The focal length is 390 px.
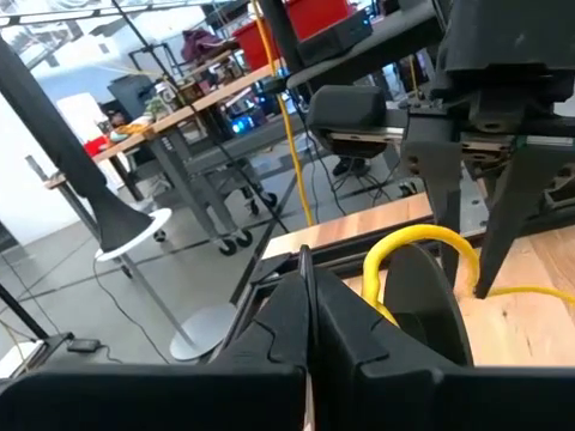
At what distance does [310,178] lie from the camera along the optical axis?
2.931 meters

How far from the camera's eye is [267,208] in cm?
293.7

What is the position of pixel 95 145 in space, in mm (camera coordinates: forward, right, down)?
(2549, -1292, -470)

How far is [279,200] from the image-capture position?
3.020 meters

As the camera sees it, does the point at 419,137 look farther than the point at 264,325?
Yes

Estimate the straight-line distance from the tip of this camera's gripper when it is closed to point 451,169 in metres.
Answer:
0.126

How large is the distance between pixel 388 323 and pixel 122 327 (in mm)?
2664

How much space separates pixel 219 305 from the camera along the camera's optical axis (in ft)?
6.802

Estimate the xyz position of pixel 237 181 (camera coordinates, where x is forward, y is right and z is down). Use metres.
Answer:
(2.605, -0.337, -0.229)

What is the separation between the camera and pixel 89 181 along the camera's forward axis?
1.590 m

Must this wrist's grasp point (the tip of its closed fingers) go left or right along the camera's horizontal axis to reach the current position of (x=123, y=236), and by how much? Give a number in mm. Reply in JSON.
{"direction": "left", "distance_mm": 718}

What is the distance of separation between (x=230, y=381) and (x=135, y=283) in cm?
324.5

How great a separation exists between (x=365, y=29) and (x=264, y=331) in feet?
2.632

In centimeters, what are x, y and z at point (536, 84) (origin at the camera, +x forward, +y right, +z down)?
(17.9, 11.3, -5.9)

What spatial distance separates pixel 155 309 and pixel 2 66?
1575 mm

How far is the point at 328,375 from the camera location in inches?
3.16

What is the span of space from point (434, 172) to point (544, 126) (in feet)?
0.177

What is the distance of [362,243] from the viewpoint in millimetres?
561

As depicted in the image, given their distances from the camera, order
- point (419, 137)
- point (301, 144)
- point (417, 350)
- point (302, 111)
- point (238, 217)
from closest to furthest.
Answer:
point (417, 350) → point (419, 137) → point (302, 111) → point (301, 144) → point (238, 217)

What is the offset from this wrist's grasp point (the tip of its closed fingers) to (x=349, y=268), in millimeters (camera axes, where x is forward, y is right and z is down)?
(423, 77, 53)

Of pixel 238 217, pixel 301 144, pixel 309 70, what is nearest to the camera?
pixel 309 70

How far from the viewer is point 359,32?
0.751 metres

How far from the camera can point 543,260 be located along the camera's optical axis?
410 millimetres

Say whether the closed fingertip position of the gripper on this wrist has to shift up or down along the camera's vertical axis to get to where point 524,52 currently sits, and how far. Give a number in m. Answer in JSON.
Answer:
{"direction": "up", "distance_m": 0.079}

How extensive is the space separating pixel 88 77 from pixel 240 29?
353.6cm

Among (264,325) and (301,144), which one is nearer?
(264,325)

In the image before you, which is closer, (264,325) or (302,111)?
(264,325)
